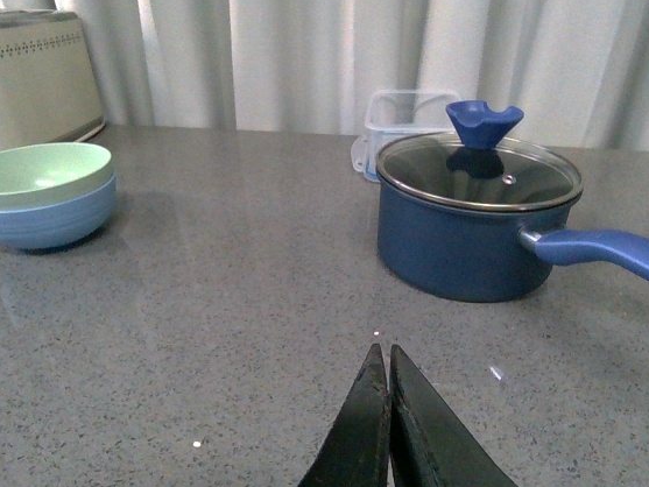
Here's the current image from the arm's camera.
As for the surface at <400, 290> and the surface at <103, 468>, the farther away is the surface at <400, 290>.
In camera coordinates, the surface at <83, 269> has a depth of 16.6 in.
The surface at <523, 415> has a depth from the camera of 10.9 in.
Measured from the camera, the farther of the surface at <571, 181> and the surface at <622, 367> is the surface at <571, 181>.
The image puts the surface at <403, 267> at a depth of 15.5 in.
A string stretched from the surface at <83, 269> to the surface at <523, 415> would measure 14.9 in.
